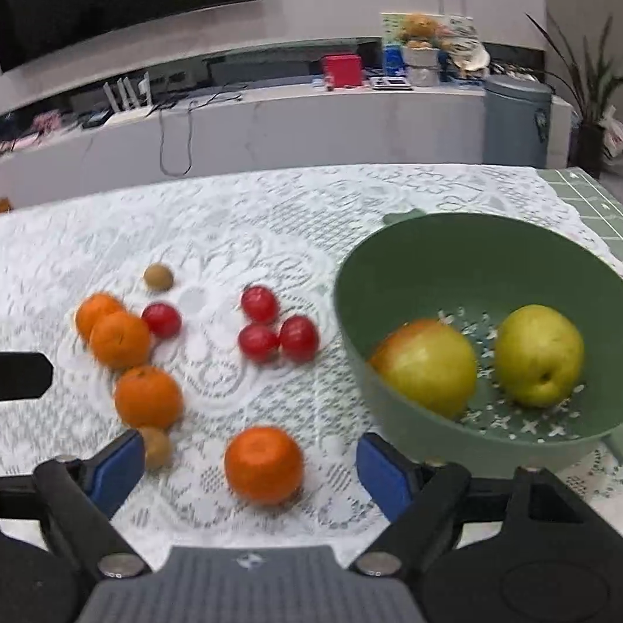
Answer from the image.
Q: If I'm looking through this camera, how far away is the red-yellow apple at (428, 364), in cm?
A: 22
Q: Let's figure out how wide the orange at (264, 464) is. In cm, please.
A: 4
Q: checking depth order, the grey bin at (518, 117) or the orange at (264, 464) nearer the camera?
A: orange
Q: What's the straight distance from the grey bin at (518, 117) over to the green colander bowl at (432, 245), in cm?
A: 127
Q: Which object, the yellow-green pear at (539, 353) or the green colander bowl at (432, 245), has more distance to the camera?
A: green colander bowl
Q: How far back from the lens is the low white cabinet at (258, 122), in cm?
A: 149
